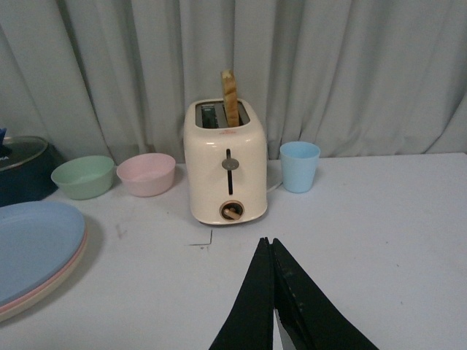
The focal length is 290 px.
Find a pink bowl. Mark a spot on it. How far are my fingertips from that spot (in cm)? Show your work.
Where the fingertips would meet: pixel (256, 243), depth ≈ 10.0 cm
Pink bowl: pixel (156, 168), depth ≈ 64.4 cm
Ahead = object depth - fingertip depth = 64.4 - 10.0 = 54.4 cm
Right of the fingertips ≈ -17.9 cm
Down from the fingertips ≈ -4.6 cm
Total distance = √(ahead² + right² + down²) = √(54.4² + (-17.9)² + (-4.6)²) = 57.5 cm
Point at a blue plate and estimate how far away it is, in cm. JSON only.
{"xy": [41, 232], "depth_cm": 48.1}
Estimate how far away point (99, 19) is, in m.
0.501
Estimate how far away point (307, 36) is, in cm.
52.2
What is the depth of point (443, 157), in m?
0.686
